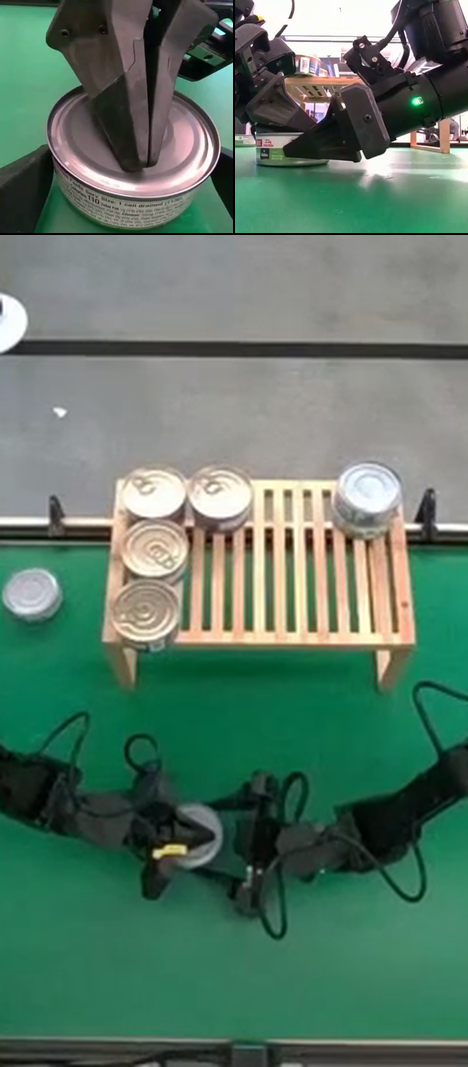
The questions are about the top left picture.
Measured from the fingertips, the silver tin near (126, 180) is 28 millimetres away.
